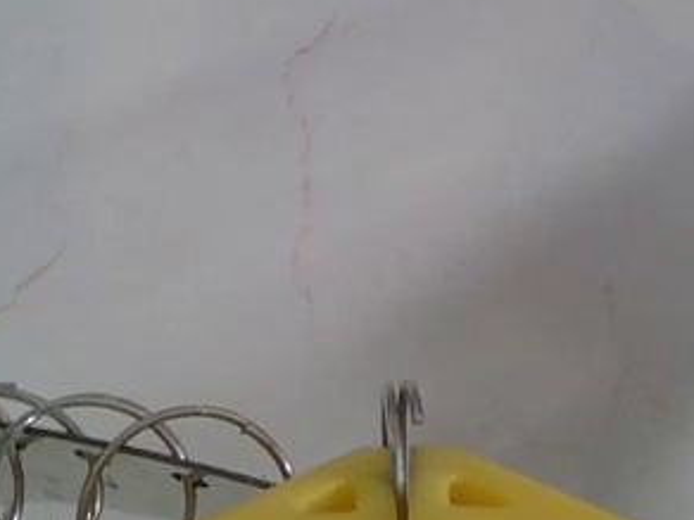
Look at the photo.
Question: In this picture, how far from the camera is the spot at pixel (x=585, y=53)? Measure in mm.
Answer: 604

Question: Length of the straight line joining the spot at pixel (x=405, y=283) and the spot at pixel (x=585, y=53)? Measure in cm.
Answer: 25.2

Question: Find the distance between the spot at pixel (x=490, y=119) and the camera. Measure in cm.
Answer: 53.6

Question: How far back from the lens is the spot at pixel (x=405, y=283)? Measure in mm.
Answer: 448

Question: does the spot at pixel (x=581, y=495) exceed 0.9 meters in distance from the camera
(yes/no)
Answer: No

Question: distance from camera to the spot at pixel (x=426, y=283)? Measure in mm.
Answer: 452

